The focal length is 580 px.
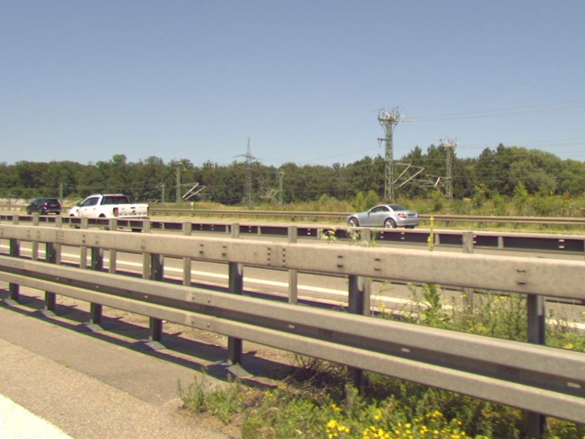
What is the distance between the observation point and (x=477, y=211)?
113ft

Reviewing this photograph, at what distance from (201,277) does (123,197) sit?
15.7 m

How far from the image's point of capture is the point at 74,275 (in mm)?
12770

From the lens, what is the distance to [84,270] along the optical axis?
518 inches

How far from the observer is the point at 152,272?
13.1 m

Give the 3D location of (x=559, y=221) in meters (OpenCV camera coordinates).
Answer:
(12.43, 0.09, 25.82)

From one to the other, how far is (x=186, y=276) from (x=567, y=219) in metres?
19.9

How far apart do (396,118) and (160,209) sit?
3990 centimetres

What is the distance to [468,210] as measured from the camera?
118 feet

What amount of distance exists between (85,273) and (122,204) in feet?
46.4

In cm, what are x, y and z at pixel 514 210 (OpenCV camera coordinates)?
(1341, -50, 3373)

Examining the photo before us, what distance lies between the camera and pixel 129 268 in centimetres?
1387

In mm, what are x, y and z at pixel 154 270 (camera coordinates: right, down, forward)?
(-3048, 1094, 13456)

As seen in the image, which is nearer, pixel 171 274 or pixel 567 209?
pixel 171 274

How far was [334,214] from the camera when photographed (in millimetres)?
43244

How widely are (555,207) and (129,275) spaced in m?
26.5

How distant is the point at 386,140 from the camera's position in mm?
61716

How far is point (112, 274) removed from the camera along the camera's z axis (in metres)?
12.2

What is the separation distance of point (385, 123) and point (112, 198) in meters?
39.7
